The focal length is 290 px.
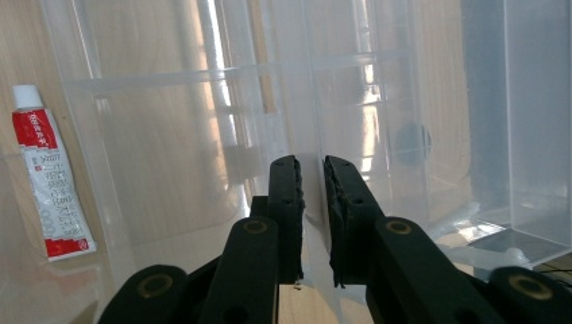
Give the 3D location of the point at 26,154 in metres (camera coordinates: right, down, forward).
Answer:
(-0.187, -0.005, 0.210)

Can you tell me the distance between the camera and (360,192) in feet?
0.275

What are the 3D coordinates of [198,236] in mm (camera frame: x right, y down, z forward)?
(-80, 70, 271)

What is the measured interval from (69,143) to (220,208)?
131mm

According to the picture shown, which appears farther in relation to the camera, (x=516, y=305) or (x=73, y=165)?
(x=73, y=165)

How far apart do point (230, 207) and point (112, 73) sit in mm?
149

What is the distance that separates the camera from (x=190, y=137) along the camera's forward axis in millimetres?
258

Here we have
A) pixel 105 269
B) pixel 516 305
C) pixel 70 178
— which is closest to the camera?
pixel 516 305

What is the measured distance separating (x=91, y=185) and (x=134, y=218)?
1.68 inches

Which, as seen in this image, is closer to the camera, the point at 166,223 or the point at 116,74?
the point at 116,74

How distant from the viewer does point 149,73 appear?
0.796 ft

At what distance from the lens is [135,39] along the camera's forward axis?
236mm

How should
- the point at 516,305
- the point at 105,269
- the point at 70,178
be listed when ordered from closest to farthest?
the point at 516,305 → the point at 70,178 → the point at 105,269

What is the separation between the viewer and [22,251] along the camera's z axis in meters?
0.228

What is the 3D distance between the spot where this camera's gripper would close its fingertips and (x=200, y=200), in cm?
18.0

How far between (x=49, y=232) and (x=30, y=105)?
0.314ft

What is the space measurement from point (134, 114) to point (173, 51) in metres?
0.062

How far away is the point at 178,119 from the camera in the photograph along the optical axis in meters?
0.254

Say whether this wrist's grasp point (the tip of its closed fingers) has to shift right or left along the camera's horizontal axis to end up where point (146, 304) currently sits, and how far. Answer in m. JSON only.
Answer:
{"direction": "left", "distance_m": 0.034}

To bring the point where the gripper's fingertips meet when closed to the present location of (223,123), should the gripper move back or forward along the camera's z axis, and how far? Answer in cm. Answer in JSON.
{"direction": "forward", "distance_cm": 15.3}

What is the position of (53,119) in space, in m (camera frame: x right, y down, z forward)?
(-0.172, -0.031, 0.215)

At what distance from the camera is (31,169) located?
213mm

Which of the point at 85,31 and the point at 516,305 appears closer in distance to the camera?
the point at 516,305

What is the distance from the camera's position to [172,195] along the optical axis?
0.851 feet

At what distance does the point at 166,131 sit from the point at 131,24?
89 mm

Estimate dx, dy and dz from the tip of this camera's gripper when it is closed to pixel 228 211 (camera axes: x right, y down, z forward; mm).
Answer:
(-62, 40, 164)

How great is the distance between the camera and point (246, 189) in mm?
279
